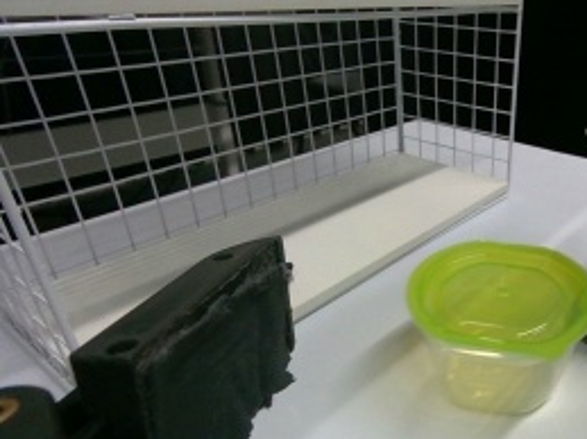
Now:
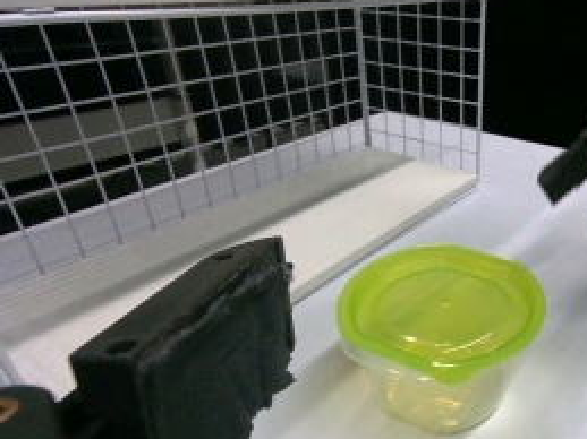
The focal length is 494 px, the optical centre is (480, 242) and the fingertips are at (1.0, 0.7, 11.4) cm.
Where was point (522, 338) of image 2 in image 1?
[575, 329]
